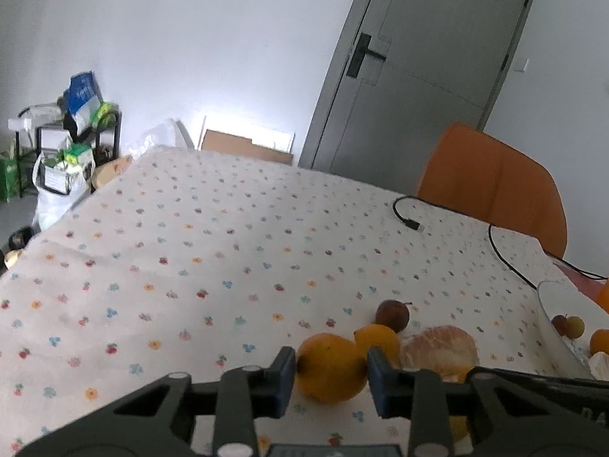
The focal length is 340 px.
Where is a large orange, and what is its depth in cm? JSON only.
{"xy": [331, 365], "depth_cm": 14.0}
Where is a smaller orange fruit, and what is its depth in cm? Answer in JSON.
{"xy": [603, 341], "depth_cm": 28.8}
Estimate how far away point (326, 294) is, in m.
0.25
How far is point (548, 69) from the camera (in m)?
1.11
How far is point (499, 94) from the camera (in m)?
1.48
